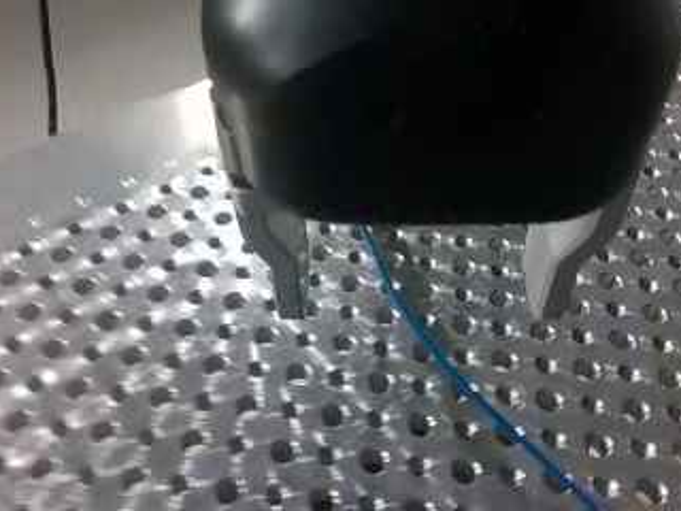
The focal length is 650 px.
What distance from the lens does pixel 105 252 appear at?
25.9cm

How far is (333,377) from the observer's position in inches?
8.67

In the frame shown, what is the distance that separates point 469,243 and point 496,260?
0.045 ft

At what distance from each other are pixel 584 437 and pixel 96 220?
0.203 metres

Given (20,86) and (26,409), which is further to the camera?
(20,86)

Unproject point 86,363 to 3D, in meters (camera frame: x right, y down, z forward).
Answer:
(-0.087, 0.037, 0.225)

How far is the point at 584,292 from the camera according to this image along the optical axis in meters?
0.244

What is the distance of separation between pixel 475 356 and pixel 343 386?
0.048 m

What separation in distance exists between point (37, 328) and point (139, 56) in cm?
18.4

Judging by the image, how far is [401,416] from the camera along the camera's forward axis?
0.210m

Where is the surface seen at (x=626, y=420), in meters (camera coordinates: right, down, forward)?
(0.094, 0.054, 0.208)

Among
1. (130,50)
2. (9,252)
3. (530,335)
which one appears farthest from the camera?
(130,50)

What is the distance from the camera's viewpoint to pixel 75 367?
0.735 ft

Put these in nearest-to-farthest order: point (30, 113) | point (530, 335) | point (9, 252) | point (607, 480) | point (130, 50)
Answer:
point (607, 480), point (530, 335), point (9, 252), point (30, 113), point (130, 50)

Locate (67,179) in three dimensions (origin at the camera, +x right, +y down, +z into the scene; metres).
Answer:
(-0.118, -0.032, 0.287)

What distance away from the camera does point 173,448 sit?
204mm

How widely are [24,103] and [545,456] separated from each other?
29.3 cm

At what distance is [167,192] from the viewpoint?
0.926ft

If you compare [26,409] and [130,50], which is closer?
[26,409]

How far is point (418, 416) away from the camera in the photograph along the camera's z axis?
0.689 ft

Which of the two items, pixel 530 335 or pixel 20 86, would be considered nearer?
pixel 530 335

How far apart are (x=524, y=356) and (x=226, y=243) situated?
0.123m

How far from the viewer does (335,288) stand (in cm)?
24.6
